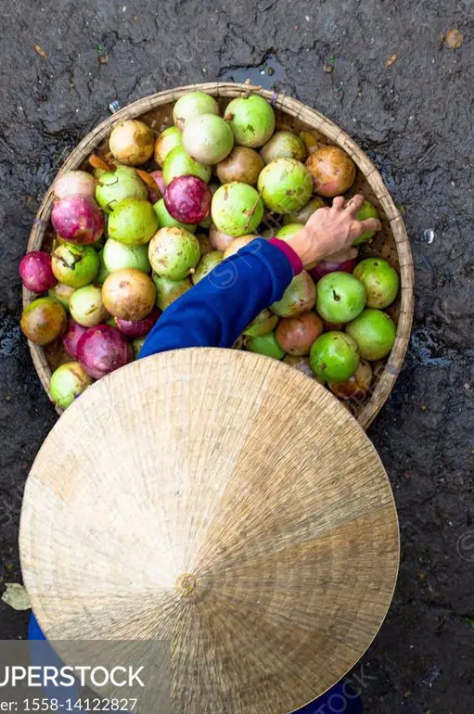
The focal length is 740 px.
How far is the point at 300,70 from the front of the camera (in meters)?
2.85

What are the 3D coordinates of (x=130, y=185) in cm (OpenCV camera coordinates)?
(-35, -56, 243)

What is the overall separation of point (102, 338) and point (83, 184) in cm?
52

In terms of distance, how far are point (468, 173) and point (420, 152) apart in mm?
195

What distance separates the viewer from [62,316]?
2.52 m

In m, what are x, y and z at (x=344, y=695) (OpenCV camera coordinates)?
(0.33, 1.05, 2.27)

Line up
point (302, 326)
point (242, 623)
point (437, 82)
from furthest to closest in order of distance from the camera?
point (437, 82)
point (302, 326)
point (242, 623)

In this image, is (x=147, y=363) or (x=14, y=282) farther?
(x=14, y=282)

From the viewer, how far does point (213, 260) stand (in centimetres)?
240

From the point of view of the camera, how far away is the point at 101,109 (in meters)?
2.89

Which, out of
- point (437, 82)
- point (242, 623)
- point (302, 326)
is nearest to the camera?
point (242, 623)

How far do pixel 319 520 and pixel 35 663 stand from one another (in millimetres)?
1247

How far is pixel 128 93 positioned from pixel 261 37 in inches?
21.4

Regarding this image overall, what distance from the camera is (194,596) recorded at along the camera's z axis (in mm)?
1396

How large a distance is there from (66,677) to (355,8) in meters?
2.54

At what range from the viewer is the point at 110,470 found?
4.96 feet

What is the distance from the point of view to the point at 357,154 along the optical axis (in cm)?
240

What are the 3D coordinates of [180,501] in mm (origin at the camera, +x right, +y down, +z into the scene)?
(-112, 285, 1448)

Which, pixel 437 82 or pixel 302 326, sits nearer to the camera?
pixel 302 326

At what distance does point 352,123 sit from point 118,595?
6.74ft

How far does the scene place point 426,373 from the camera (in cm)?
280

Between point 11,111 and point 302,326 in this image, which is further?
point 11,111

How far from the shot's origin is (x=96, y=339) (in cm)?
239
